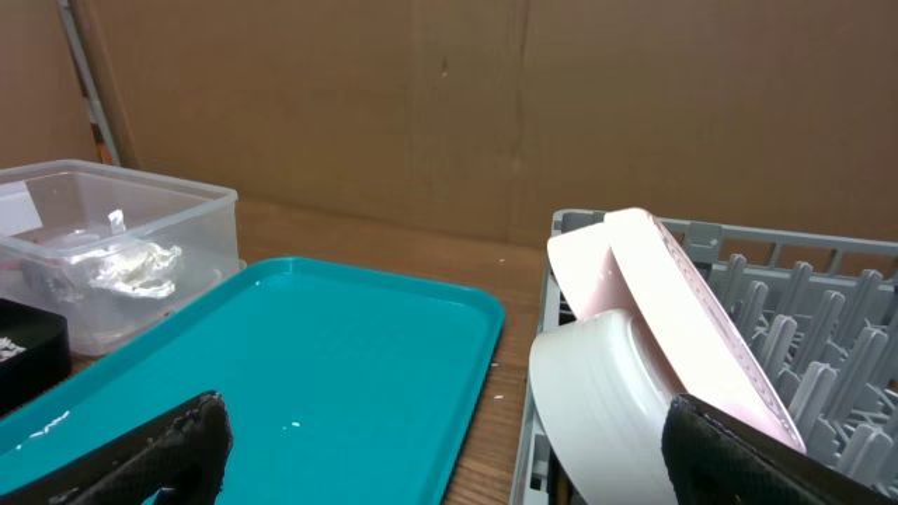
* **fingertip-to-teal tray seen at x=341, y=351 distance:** 33.2 cm
